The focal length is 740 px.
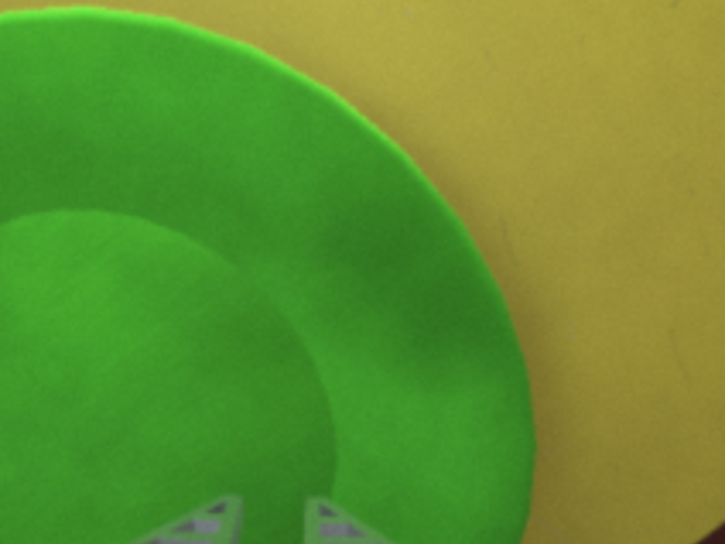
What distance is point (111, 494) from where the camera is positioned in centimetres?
19.3

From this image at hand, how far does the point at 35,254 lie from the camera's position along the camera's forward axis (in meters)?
0.18

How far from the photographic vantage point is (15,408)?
7.37 inches

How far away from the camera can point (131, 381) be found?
7.31 inches

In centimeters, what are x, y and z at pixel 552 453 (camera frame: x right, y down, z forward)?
(5.3, 5.1, 19.8)

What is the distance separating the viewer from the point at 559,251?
0.607ft

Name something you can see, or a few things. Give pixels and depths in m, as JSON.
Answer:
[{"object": "plate", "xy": [117, 323], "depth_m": 0.182}]

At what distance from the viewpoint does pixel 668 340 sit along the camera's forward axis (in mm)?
192

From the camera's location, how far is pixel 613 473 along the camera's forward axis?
0.20m

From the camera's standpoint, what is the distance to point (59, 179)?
171 mm
